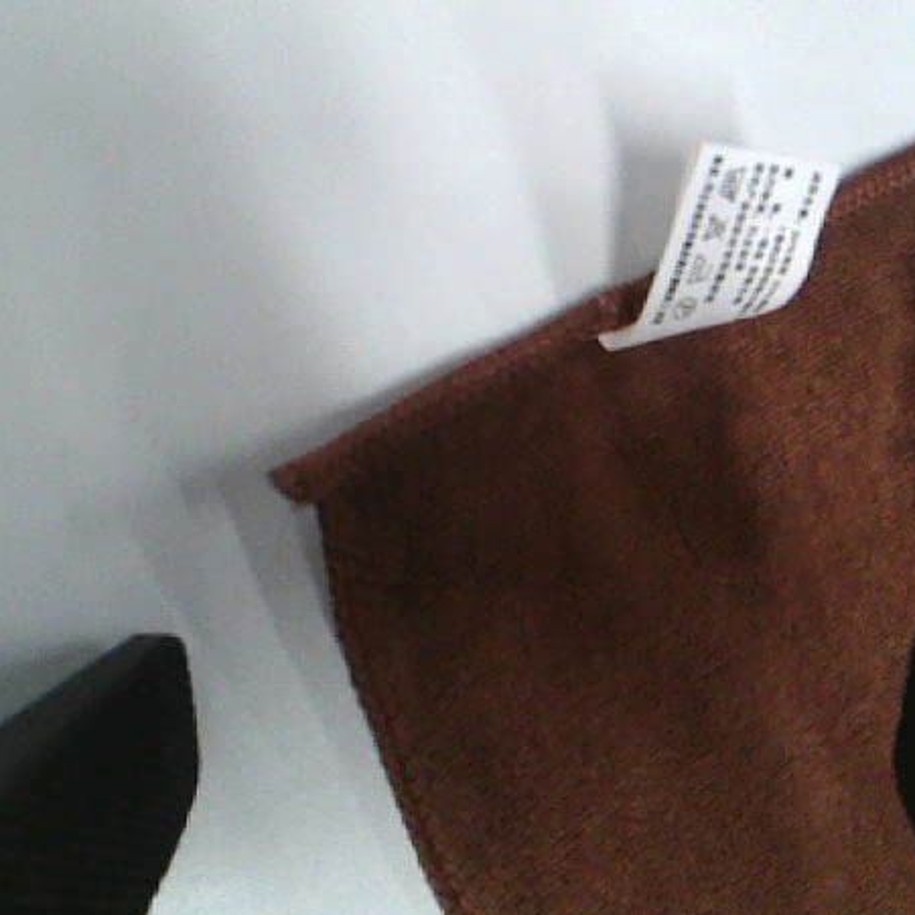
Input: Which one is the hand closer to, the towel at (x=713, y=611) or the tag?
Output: The towel
